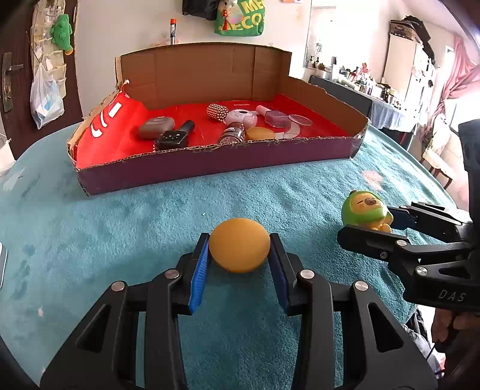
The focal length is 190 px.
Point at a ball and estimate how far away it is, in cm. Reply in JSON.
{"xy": [239, 244], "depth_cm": 10.3}
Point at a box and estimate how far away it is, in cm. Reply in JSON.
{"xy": [165, 76], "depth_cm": 29.7}
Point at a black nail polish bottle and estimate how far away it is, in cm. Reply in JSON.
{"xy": [172, 138], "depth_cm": 19.4}
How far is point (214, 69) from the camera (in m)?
0.320
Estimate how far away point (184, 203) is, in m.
0.156
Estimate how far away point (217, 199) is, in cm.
16.2
